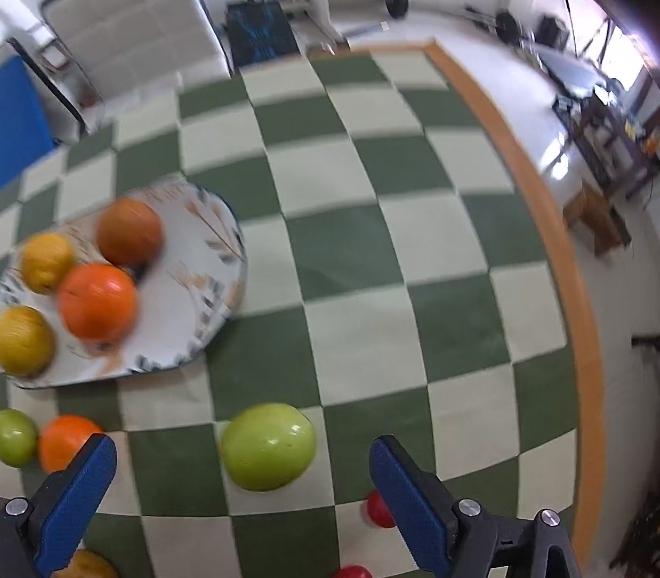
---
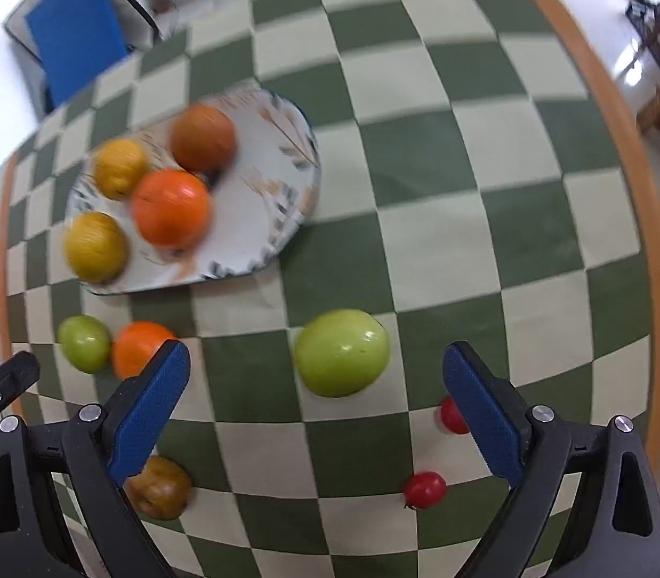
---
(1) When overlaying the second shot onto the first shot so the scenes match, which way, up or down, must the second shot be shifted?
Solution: down
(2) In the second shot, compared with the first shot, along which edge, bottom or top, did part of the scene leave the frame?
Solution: top
